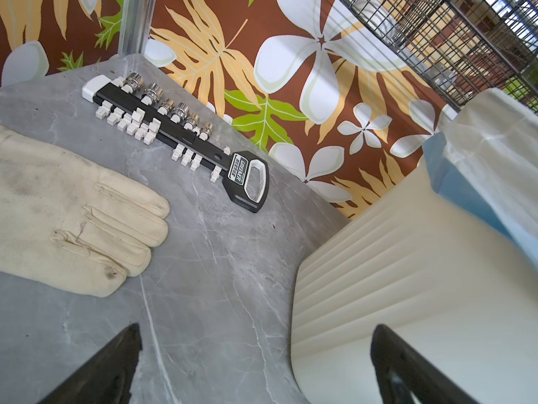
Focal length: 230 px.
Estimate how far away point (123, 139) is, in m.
0.35
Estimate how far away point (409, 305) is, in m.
0.18
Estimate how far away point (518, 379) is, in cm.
13.2
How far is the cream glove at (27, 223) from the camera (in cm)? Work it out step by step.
Real size ≈ 13.5 cm
Edges: (12, 274), (52, 145)
Size in the image = sqrt((52 - 12)^2 + (274 - 145)^2) = 135 px
Depth = focal length * real size / size in the image = 230 * 13.5 / 135 = 23.0 cm
